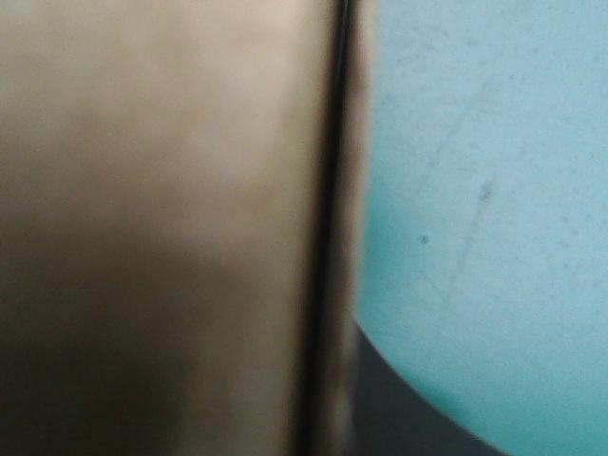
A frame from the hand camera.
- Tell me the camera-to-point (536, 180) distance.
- 23.3 cm
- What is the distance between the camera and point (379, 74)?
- 23.7 cm
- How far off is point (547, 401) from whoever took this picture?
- 24.1 cm
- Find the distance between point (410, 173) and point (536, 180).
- 6.0 cm
